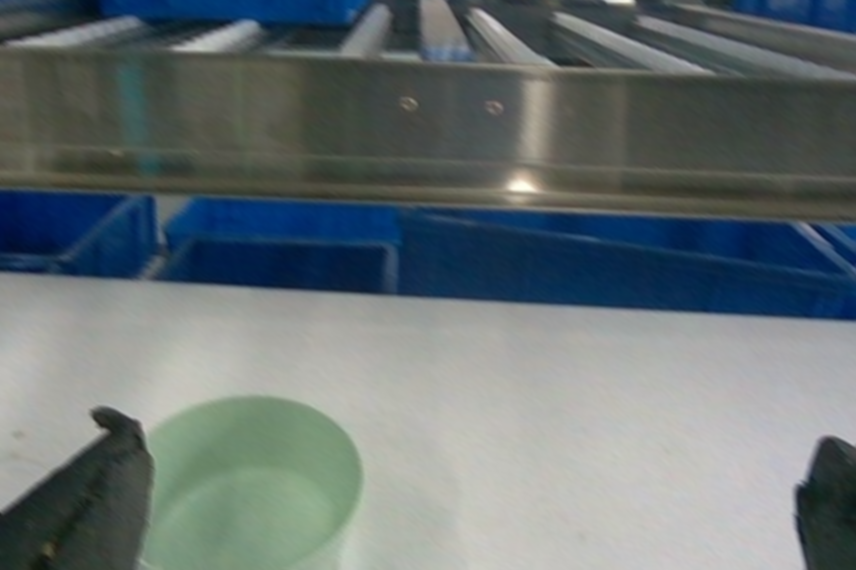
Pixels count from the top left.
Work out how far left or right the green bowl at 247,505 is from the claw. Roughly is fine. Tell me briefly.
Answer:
Roughly 10cm left for the green bowl at 247,505.
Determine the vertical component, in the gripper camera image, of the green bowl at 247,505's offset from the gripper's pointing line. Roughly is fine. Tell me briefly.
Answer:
A correction of 25cm down.
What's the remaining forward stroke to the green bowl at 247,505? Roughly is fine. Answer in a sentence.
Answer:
It's 22cm.
